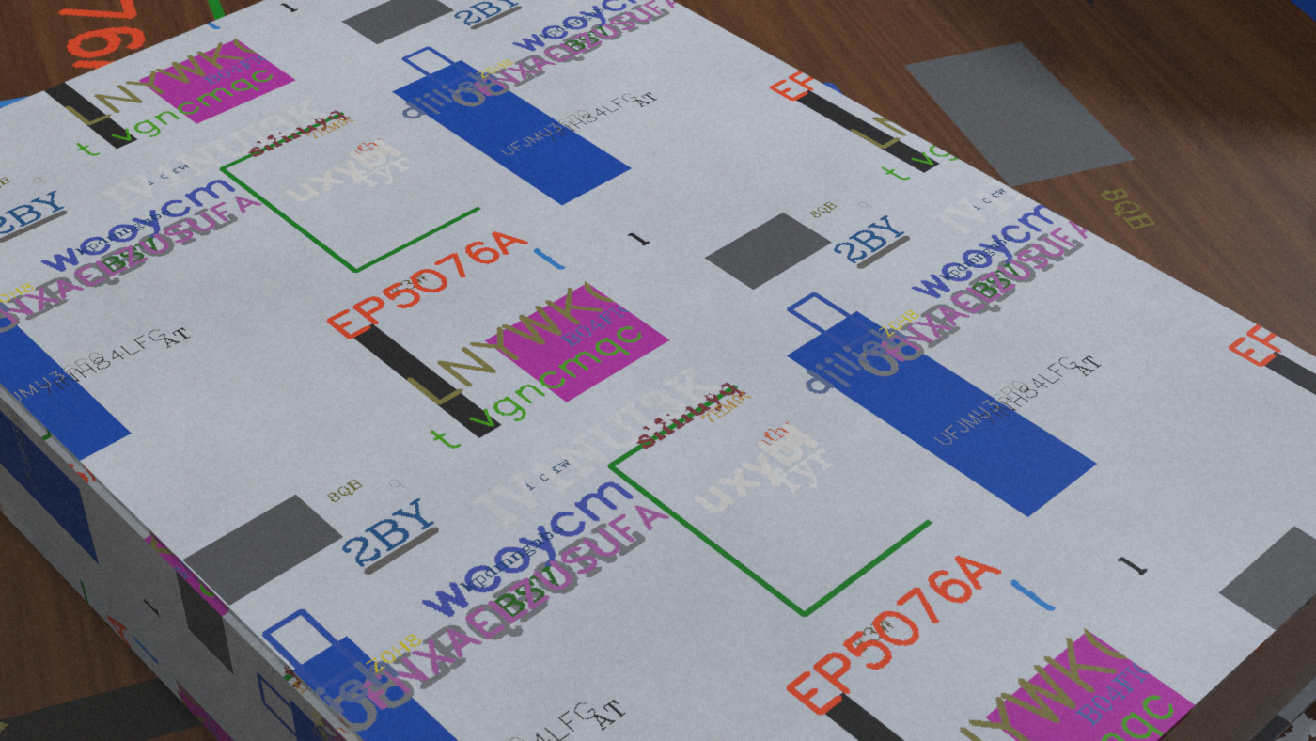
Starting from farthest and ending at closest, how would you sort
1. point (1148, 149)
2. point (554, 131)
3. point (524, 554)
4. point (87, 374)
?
point (1148, 149), point (554, 131), point (87, 374), point (524, 554)

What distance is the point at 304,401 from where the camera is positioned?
0.832 feet

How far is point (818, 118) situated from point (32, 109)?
0.126 m

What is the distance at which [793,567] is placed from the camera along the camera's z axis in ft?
0.763

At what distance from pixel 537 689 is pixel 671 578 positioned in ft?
0.076

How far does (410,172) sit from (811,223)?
6.2 cm

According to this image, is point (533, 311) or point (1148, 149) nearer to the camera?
point (533, 311)

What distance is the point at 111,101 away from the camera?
12.08 inches

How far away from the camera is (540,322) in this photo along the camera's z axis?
267 millimetres

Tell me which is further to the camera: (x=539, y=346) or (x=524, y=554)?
(x=539, y=346)

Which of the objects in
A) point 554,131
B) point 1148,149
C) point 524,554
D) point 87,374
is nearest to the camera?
point 524,554

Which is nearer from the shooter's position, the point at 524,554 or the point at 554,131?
the point at 524,554

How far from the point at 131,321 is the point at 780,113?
108 millimetres

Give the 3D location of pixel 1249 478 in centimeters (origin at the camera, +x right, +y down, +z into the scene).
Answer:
(7.6, 1.4, 24.5)

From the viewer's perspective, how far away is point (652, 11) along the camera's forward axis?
33.0 cm

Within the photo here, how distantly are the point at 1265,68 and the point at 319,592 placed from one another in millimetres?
240

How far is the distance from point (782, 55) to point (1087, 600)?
0.180 m

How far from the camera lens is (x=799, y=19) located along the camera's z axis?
393mm

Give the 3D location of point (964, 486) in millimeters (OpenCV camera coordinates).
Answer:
(39, 15, 243)

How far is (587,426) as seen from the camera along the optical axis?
0.251 m

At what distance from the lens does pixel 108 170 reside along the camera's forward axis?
292 mm

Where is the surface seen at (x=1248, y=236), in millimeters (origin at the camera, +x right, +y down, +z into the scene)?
(105, -24, 339)

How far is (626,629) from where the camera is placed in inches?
8.84
